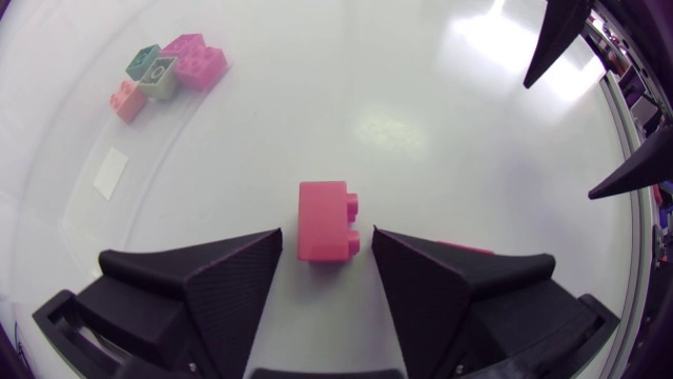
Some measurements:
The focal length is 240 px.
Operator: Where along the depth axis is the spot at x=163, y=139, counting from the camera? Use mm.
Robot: The camera is 150 millimetres from the spot at x=163, y=139.
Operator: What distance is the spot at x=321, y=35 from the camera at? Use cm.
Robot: Approximately 18.5 centimetres.
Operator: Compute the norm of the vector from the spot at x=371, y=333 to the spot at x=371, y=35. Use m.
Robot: 0.218 metres or so.
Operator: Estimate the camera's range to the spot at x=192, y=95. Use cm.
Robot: About 16.5 centimetres from the camera.
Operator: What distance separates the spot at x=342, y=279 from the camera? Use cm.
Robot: Maybe 11.0 centimetres.
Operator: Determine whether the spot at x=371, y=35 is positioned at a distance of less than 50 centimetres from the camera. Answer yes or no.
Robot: yes
